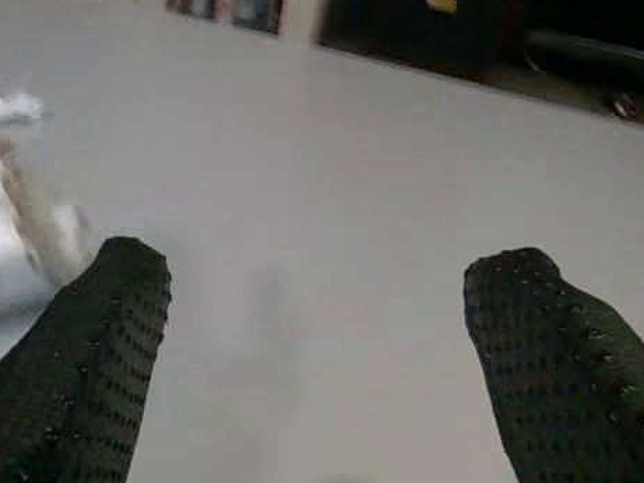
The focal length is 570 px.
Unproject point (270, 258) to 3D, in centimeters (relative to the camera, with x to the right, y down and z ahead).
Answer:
(-2.5, 0.9, 27.5)

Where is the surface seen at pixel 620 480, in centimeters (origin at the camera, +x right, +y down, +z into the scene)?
(3.2, 2.6, 6.4)

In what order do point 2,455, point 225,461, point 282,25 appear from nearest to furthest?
point 2,455
point 225,461
point 282,25

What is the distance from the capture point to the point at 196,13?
3.630 feet

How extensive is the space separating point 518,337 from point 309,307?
0.170 m

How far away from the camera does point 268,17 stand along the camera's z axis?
111.0 centimetres

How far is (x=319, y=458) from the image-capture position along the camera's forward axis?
0.619 feet

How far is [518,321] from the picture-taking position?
0.280 ft

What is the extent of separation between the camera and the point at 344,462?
19.0cm

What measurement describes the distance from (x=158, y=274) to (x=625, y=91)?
121.4cm

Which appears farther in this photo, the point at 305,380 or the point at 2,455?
the point at 305,380

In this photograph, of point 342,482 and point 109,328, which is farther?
point 342,482

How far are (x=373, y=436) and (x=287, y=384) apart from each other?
36 millimetres

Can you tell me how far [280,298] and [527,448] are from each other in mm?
176

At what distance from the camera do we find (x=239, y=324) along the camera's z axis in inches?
9.16

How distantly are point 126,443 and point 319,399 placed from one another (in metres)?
0.141

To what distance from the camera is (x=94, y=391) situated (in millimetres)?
63

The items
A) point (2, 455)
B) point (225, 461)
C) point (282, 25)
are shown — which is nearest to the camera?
point (2, 455)

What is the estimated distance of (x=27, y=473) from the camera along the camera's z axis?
5.2 cm

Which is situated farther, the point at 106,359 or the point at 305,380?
the point at 305,380

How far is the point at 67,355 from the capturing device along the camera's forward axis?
6.2cm

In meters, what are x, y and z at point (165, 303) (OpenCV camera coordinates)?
(-0.028, 0.011, 0.098)

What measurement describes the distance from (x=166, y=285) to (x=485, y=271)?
0.055 m
